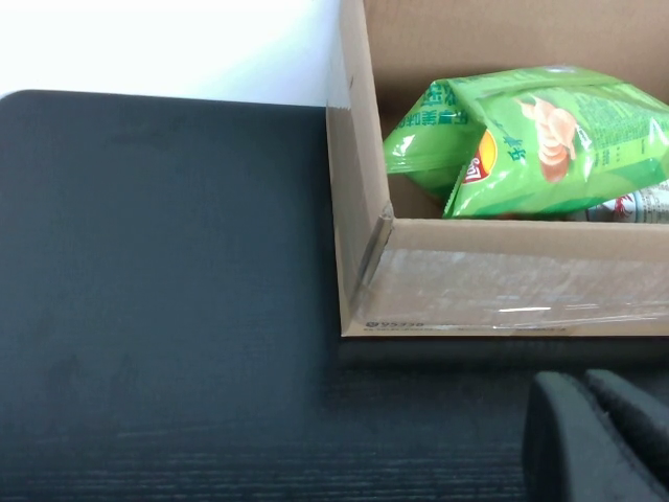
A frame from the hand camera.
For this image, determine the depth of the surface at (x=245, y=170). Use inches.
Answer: That's 20.2 in.
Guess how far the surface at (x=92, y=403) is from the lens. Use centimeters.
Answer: Close to 39.5 cm.
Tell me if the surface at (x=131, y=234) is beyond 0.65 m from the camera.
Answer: no
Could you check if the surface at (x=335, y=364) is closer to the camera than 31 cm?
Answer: no
